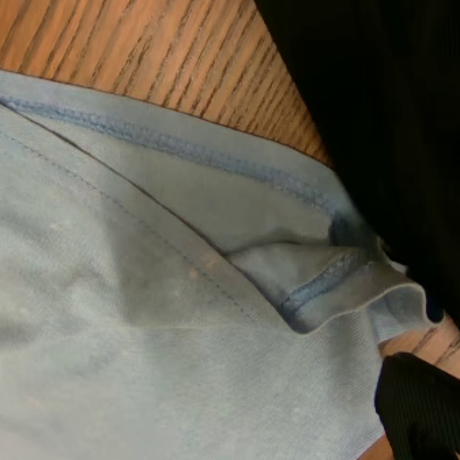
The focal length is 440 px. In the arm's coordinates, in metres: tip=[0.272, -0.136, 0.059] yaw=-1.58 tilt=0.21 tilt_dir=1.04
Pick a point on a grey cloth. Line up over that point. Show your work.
Grey cloth: at (14, 219)
Going straight down, the gripper lands at: (205, 258)
Gap right in the image ≈ -0.075 m
Gap up in the image ≈ 0.006 m
Image right, in the arm's axes = (cos(yaw), sin(yaw)) = (cos(-1.58), sin(-1.58)) = (-0.009, -1.000)
Image up, in the arm's axes = (-sin(yaw), cos(yaw)) = (1.000, -0.009)
Move = gap right · image right + gap up · image up = -0.075 · (-0.009, -1.000) + 0.006 · (1.000, -0.009) = (0.007, 0.075) m
Target = tip + move = (0.272, -0.136) + (0.007, 0.075) = (0.279, -0.061) m
Distance to move = √(0.007² + 0.075²) = 0.075 m
Lined up already (within 0.02 m)? 0.075 ≥ 0.02, so no
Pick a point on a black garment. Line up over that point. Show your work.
Black garment: at (449, 63)
Going straight down, the gripper lands at: (205, 258)
Gap right in the image ≈ 0.066 m
Gap up in the image ≈ 0.064 m
Image right, in the arm's axes = (cos(yaw), sin(yaw)) = (cos(-1.58), sin(-1.58)) = (-0.009, -1.000)
Image up, in the arm's axes = (-sin(yaw), cos(yaw)) = (1.000, -0.009)
Move = gap right · image right + gap up · image up = 0.066 · (-0.009, -1.000) + 0.064 · (1.000, -0.009) = (0.063, -0.067) m
Target = tip + move = (0.272, -0.136) + (0.063, -0.067) = (0.335, -0.203) m
Distance to move = √(0.063² + (-0.067)²) = 0.092 m
Lined up already (within 0.02 m)? 0.092 ≥ 0.02, so no
